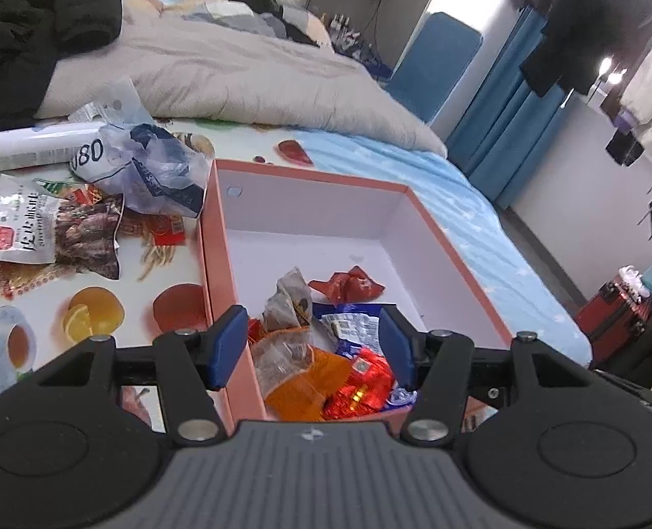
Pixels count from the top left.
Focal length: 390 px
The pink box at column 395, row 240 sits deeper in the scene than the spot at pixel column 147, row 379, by 52.3 cm.
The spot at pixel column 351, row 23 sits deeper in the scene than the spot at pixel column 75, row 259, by 150.7 cm.
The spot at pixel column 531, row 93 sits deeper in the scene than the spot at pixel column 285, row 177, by 139.8 cm.
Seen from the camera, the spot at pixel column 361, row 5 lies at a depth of 184.9 cm.
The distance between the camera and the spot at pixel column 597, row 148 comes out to 175.7 cm.
